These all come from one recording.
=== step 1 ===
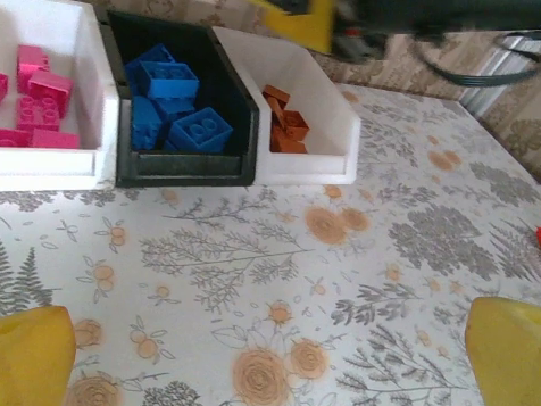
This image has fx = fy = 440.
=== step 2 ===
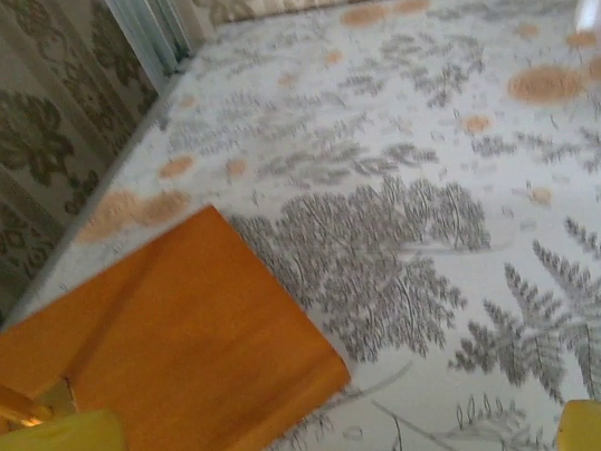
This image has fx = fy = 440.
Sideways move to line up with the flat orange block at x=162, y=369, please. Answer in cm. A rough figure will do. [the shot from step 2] left by 7 centimeters
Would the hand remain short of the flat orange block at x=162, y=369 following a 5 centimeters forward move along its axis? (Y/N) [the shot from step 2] Y
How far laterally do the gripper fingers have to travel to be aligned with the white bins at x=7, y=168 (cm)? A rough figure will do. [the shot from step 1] left by 17 centimeters
